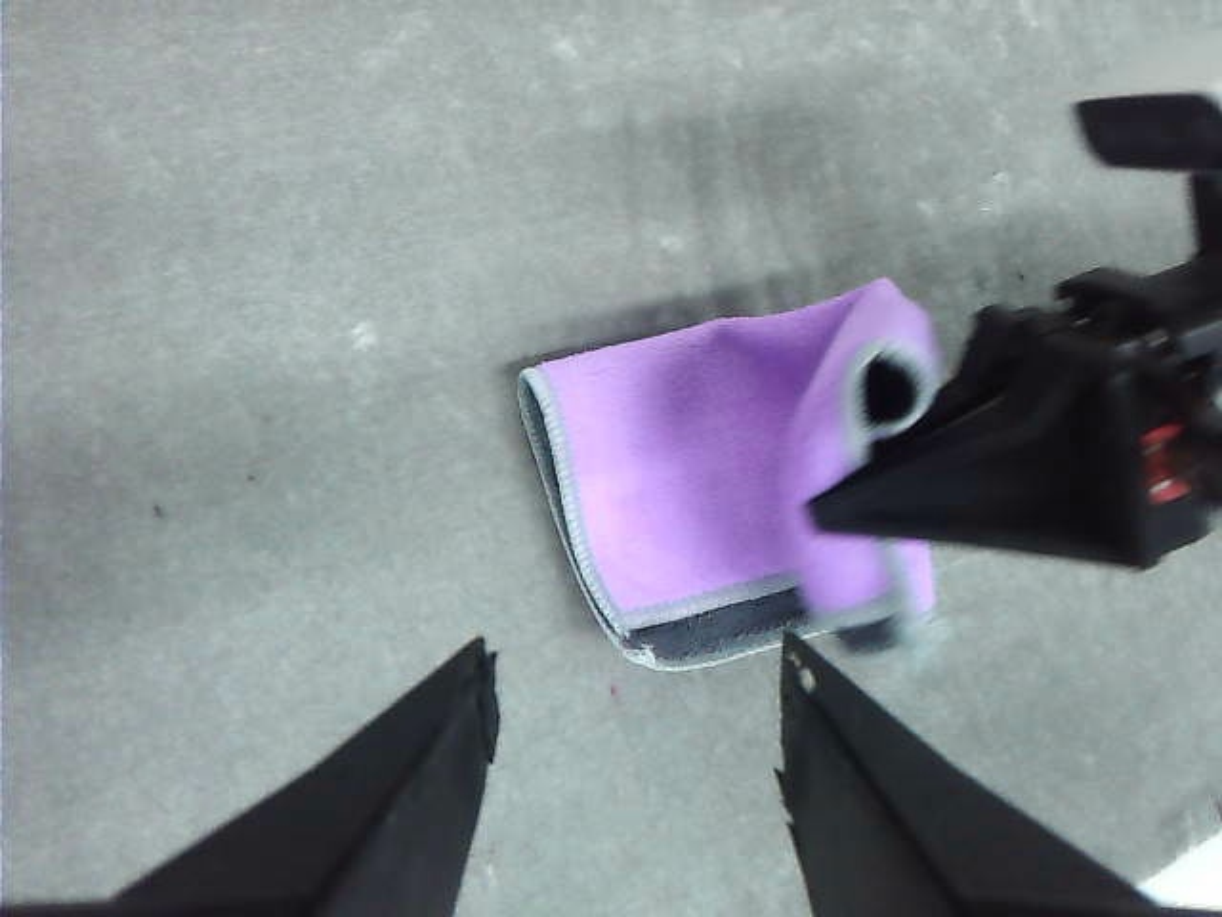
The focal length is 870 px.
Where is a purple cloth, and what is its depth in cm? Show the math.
Pixel: (684, 444)
Opposite edges: (715, 322), (781, 589)
Span in the image = √((781 - 715)² + (589 - 322)²) = 275 px
Physical span ≈ 10.3 cm
Depth = focal length · physical span / span in the image = 870 · 10.3 / 275 = 32.6 cm
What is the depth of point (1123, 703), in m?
0.376
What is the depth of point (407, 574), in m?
0.295
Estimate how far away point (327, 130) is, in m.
0.317
